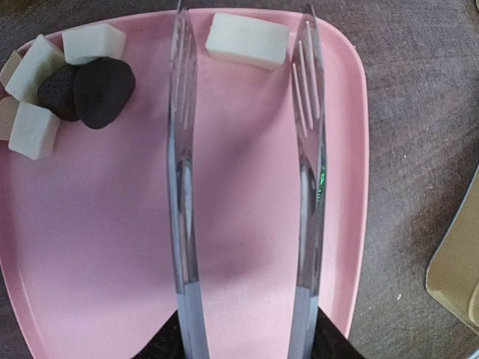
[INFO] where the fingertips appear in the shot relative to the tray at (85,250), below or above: Below.
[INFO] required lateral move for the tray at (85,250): Left.
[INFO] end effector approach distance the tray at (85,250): 0.03 m.
